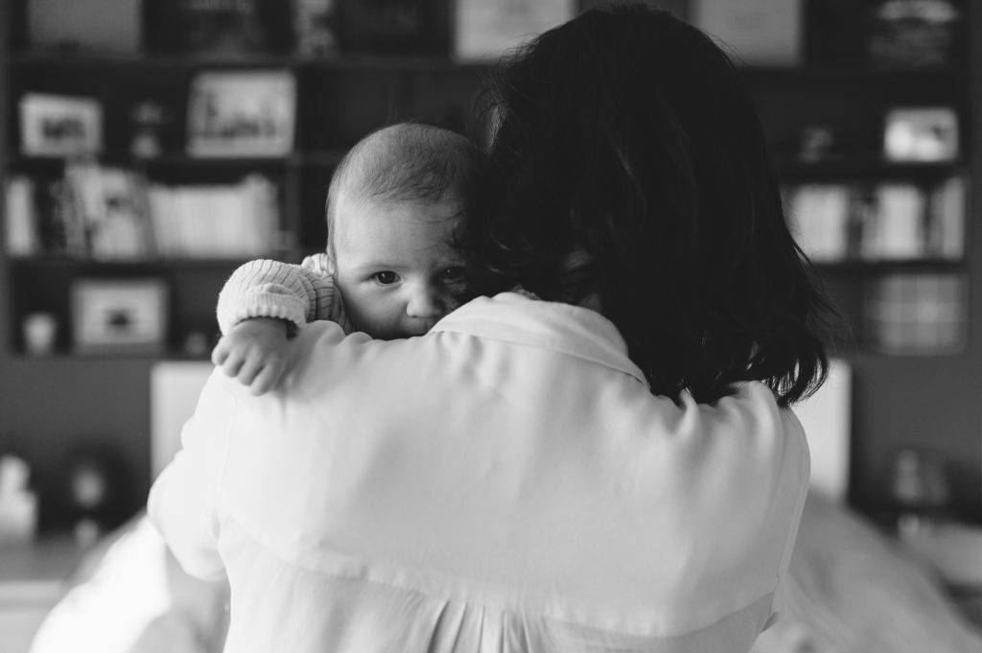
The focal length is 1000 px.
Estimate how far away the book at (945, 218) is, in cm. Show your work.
Edges: (948, 178), (946, 259)
True span ~ 28.7 cm
Span in the image = sqrt((948 - 946)**2 + (259 - 178)**2) = 81 px
Distance = focal length * true span / span in the image = 1000 * 28.7 / 81 = 354.3 cm
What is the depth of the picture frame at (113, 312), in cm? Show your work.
Edges: (71, 316), (168, 316)
True span ~ 35.5 cm
Span in the image = 168 - 71 = 97 px
Distance = focal length * true span / span in the image = 1000 * 35.5 / 97 = 366.0 cm
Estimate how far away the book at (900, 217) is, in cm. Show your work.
Edges: (899, 184), (899, 259)
True span ~ 26.9 cm
Span in the image = 259 - 184 = 75 px
Distance = focal length * true span / span in the image = 1000 * 26.9 / 75 = 358.7 cm
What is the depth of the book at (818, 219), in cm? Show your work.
Edges: (818, 185), (818, 262)
True span ~ 27.3 cm
Span in the image = 262 - 185 = 77 px
Distance = focal length * true span / span in the image = 1000 * 27.3 / 77 = 354.5 cm
